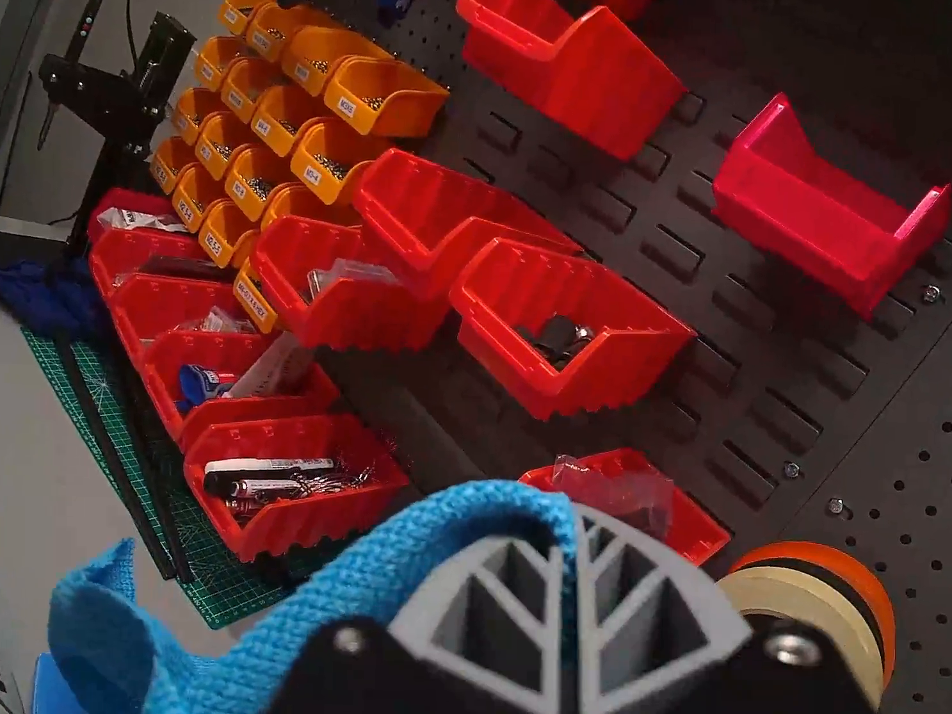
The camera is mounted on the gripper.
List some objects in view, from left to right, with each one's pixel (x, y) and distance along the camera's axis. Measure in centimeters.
red plastic bin: [113, 257]; 64.8 cm
red plastic bin: [144, 308]; 61.0 cm
red plastic bin: [152, 203]; 75.4 cm
red plastic bin: [166, 354]; 55.8 cm
green cutting mat: [224, 591]; 53.7 cm
red plastic bin: [277, 527]; 48.4 cm
red plastic bin: [351, 312]; 49.8 cm
red plastic bin: [424, 219]; 49.6 cm
red plastic bin: [509, 284]; 41.0 cm
red plastic bin: [694, 534]; 45.4 cm
red plastic bin: [771, 187]; 31.9 cm
tape roll: [783, 591]; 31.8 cm
tape roll: [853, 582]; 35.1 cm

